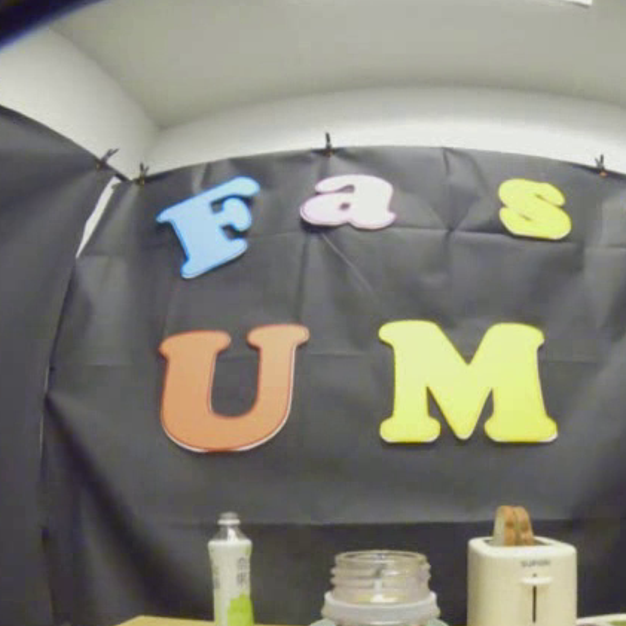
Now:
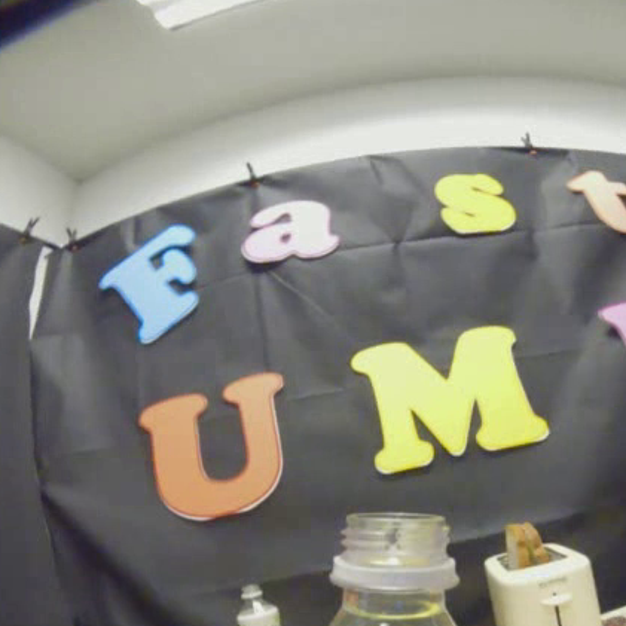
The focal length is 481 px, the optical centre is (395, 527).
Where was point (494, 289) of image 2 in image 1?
[534, 291]
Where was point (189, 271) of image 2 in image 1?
[245, 220]
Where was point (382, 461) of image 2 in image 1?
[388, 429]
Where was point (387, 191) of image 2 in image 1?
[452, 182]
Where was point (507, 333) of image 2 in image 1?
[537, 335]
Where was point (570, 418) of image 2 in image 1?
[580, 426]
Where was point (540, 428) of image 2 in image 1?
[549, 430]
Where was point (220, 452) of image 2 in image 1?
[231, 391]
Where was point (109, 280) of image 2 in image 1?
[167, 215]
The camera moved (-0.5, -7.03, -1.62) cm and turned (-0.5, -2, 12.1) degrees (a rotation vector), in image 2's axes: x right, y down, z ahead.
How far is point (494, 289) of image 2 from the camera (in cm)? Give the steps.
Match in image 1: (534, 291)
Lens distortion: too large to triangulate
Estimated depth ~ 90.5 cm
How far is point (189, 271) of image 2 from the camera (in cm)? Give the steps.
Match in image 1: (245, 220)
Lens distortion: too large to triangulate
Estimated depth ~ 91.3 cm
